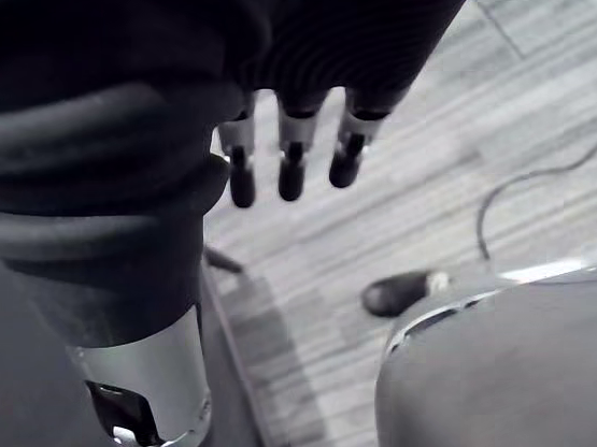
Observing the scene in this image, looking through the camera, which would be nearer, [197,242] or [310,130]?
[197,242]

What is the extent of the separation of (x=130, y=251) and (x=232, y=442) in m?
0.290

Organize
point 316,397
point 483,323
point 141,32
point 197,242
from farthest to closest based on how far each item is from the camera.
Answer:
1. point 316,397
2. point 483,323
3. point 197,242
4. point 141,32

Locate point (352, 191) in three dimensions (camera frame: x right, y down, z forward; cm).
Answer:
(10.1, -6.0, 62.9)

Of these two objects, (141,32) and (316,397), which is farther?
(316,397)

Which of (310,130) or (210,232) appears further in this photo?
(210,232)

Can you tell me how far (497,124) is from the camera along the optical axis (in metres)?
0.598

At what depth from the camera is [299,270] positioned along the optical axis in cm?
61.9

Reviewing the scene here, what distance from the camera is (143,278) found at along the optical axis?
61 millimetres

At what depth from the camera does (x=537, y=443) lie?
0.096 metres

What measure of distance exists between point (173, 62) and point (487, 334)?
158 millimetres

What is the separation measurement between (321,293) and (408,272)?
0.515 feet

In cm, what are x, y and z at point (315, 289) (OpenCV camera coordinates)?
(3.2, 12.4, 60.3)

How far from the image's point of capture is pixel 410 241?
0.583 meters

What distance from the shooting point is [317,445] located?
54.0cm

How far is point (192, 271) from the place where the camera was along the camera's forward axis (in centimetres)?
6.9

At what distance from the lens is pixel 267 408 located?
576mm

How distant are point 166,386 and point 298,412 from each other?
0.563 metres

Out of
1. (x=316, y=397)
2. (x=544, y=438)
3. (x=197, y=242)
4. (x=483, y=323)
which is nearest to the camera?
(x=197, y=242)

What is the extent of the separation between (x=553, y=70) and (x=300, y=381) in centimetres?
70.7

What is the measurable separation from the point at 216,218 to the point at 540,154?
60.1 centimetres

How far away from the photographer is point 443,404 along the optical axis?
0.128m

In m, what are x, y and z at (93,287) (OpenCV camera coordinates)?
(-0.039, 0.012, 0.058)
